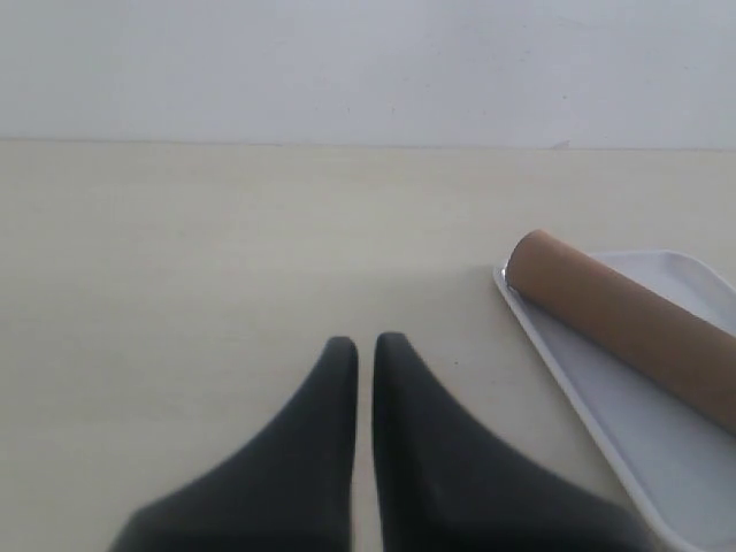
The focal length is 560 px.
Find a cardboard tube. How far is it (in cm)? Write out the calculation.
Location: (675, 347)
Opposite edges: (615, 355), (655, 293)
Apparent size = √((655 - 615)² + (355 - 293)²) = 74 px
Physical size ≈ 4.8 cm
Distance = focal length · physical size / apparent size = 560 · 4.8 / 74 = 36.3 cm
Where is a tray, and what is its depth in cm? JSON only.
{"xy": [673, 459], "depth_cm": 32.8}
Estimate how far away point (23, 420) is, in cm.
32.1
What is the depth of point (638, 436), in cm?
34.1
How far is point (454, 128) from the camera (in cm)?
68.7
